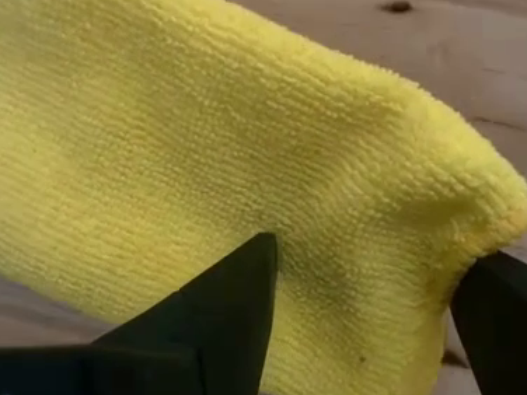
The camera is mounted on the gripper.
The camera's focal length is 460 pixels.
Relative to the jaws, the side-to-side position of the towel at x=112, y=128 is 62 millimeters left.
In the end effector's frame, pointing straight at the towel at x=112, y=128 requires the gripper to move up.
